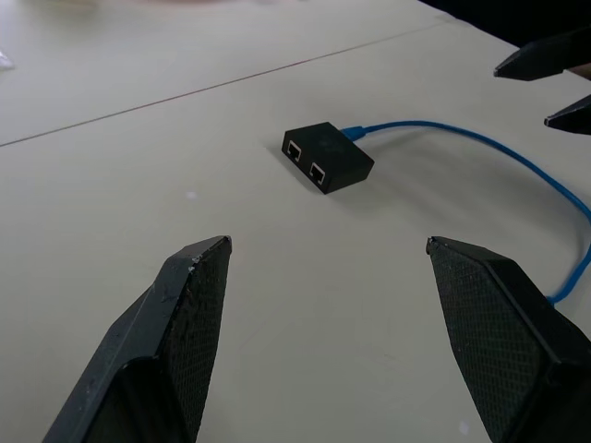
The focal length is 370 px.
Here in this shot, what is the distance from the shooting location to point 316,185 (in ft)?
0.842

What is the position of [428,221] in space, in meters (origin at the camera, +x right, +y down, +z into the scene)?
(0.094, -0.001, 0.256)

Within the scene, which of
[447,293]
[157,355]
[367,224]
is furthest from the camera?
[367,224]

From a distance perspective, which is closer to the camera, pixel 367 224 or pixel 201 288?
pixel 201 288

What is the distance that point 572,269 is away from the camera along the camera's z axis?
250 mm

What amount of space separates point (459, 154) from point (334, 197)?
0.472 feet

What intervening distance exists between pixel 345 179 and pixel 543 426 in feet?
0.671

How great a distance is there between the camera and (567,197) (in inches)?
12.09

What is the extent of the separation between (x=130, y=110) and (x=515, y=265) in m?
0.281

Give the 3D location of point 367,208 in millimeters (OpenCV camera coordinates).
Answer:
(50, -10, 253)

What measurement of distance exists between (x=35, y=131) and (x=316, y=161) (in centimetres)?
19.0

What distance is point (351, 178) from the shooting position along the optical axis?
25.9cm

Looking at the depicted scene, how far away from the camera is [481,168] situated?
12.36 inches

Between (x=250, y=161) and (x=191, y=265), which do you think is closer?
(x=191, y=265)

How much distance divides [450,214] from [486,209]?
3.6 cm

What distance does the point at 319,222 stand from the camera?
234 mm

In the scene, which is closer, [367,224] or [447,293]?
[447,293]

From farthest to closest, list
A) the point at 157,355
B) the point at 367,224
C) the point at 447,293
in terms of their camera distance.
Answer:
the point at 367,224 → the point at 447,293 → the point at 157,355

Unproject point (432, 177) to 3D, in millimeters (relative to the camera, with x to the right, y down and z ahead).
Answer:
(110, -37, 292)

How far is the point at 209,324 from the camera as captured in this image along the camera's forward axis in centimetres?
8.0

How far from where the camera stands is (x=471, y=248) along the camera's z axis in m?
0.086

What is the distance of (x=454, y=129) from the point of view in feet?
1.132
